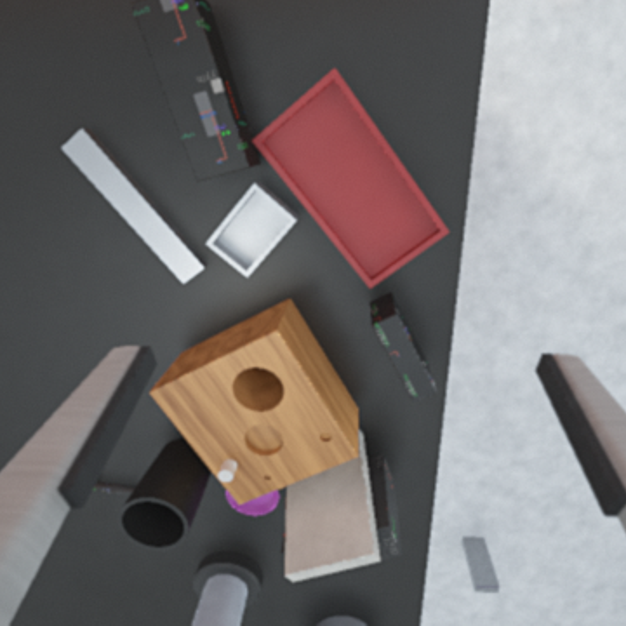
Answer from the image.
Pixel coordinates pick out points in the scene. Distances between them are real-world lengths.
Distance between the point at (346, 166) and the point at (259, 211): 0.092 m
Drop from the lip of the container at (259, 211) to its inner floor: 0.016 m
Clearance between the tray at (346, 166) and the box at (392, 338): 0.018 m
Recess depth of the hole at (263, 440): 0.008 m
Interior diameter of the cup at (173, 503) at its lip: 0.063 m
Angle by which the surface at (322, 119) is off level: 0 degrees
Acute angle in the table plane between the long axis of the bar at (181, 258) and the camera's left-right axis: 52 degrees
